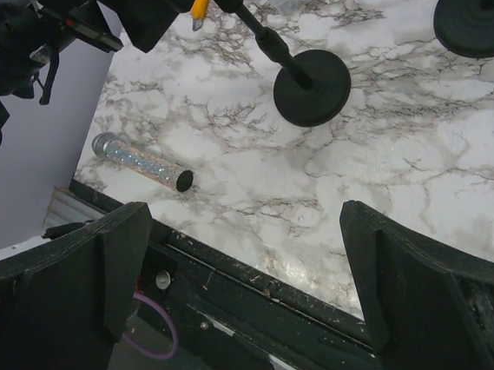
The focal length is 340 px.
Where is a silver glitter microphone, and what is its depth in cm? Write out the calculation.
Location: (110, 147)
Edge pixels: (138, 172), (147, 152)
Apparent size = sqrt((147 - 138)**2 + (172 - 152)**2) = 22 px
Physical size ~ 3.7 cm
Distance from the camera = focal length * physical size / apparent size = 340 * 3.7 / 22 = 57.2 cm
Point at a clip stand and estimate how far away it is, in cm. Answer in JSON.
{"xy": [484, 11], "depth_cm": 37.5}
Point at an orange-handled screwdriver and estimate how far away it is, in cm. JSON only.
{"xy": [199, 16], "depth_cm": 61.0}
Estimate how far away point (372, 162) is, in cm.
42.4
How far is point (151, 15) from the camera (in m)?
0.285
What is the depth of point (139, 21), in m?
0.289
